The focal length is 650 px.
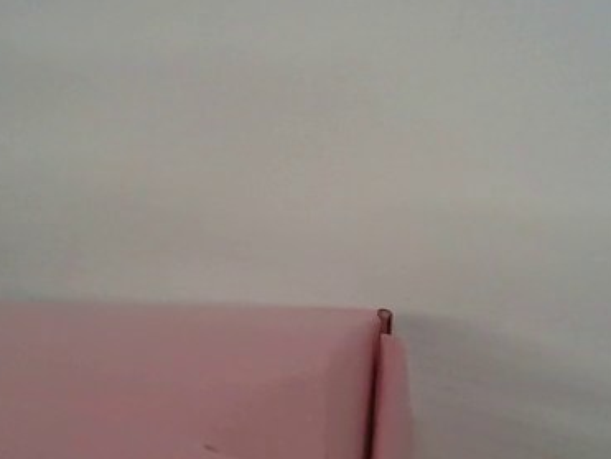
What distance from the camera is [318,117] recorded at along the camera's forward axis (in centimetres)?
27.6

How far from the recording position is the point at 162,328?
212 millimetres

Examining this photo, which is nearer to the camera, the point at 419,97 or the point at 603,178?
the point at 603,178

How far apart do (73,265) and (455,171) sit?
149 mm

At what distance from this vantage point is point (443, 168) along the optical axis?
0.236 m

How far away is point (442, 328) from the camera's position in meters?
0.189

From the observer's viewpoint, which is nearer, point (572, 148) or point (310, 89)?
point (572, 148)

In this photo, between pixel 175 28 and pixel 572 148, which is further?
pixel 175 28

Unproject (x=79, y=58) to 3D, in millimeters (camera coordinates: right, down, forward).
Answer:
(-128, -97, 371)

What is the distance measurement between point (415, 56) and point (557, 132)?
0.081 m

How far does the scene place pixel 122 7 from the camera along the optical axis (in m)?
0.404

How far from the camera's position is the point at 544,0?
29.6 cm

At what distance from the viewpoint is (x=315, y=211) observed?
0.777ft

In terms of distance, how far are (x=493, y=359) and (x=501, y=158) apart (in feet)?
0.275

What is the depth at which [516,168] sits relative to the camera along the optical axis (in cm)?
22.7

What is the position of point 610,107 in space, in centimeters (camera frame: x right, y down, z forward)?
(11.1, -4.4, 23.7)

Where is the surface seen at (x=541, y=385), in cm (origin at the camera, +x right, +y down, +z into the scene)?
(6.3, 4.2, 16.8)

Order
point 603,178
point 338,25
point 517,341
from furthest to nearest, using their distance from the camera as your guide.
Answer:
point 338,25, point 603,178, point 517,341

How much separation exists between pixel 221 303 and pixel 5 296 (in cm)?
9.2

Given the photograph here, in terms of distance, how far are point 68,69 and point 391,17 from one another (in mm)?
180

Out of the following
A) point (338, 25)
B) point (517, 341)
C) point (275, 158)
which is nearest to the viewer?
point (517, 341)

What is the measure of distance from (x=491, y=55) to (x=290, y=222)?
0.386 ft

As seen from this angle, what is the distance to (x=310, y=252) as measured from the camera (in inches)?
8.77
